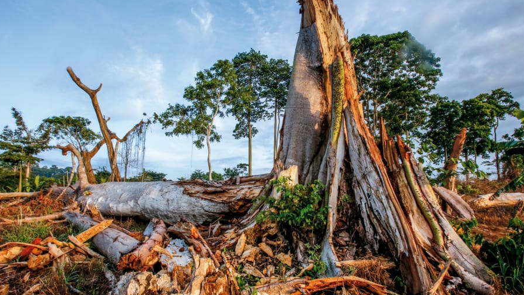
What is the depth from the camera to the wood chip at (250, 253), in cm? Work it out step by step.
Edge pixels: (254, 246), (246, 261)
True span parallel to the image plane ≈ 23.7 cm
Apparent span = sqrt((254 - 246)^2 + (261 - 246)^2) = 17 px
Focal length ≈ 240 px
Distance = focal length * true span / apparent span = 240 * 23.7 / 17 = 334.6 cm
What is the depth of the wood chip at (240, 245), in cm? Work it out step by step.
Edge pixels: (244, 233), (236, 255)
True span parallel to the image plane ≈ 34.2 cm
Apparent span = sqrt((244 - 236)^2 + (255 - 233)^2) = 23 px
Distance = focal length * true span / apparent span = 240 * 34.2 / 23 = 356.9 cm
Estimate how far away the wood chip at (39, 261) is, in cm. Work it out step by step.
Edge pixels: (27, 263), (52, 259)
True span parallel to the image plane ≈ 32.2 cm
Apparent span = sqrt((52 - 27)^2 + (263 - 259)^2) = 25 px
Distance = focal length * true span / apparent span = 240 * 32.2 / 25 = 309.1 cm
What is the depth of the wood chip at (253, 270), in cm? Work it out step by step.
Edge pixels: (244, 264), (265, 277)
True span parallel to the image plane ≈ 30.6 cm
Apparent span = sqrt((265 - 244)^2 + (277 - 264)^2) = 25 px
Distance = focal length * true span / apparent span = 240 * 30.6 / 25 = 293.8 cm
